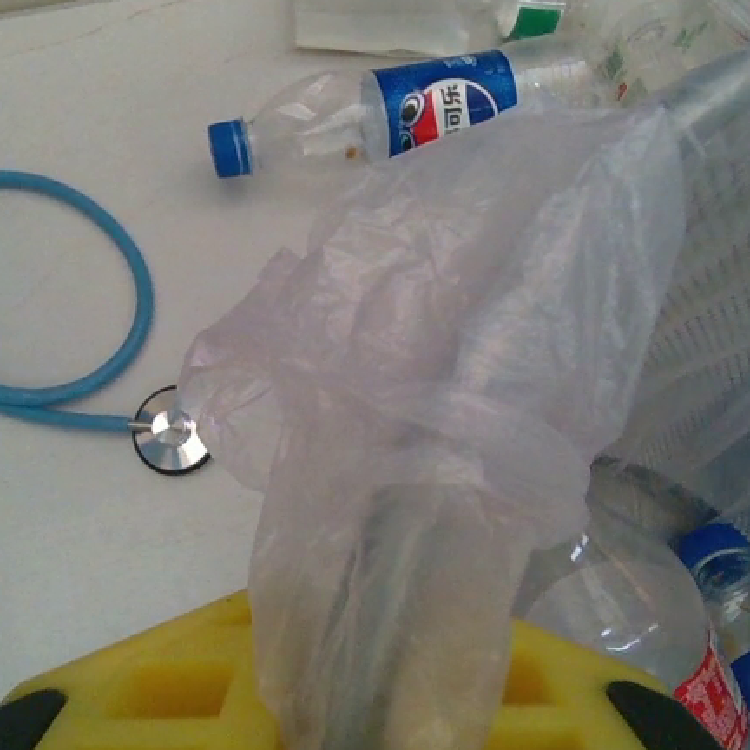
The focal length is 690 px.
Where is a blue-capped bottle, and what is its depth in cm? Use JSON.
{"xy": [339, 118], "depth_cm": 36.4}
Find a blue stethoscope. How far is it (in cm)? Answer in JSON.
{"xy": [165, 436], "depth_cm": 34.8}
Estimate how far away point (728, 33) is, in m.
0.425
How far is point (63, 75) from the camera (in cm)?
42.8
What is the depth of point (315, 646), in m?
0.066
